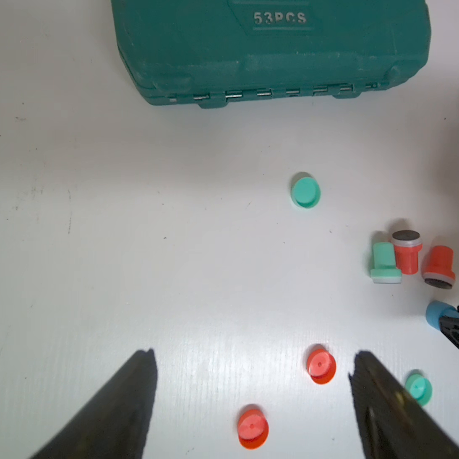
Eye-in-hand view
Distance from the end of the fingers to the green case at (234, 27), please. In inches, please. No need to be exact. 8
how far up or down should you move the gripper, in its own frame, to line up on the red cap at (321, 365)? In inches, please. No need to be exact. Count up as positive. -6
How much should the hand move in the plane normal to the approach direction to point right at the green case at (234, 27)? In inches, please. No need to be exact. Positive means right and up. -1, 4
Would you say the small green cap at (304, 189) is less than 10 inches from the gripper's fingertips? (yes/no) yes
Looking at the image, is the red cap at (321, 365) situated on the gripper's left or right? right
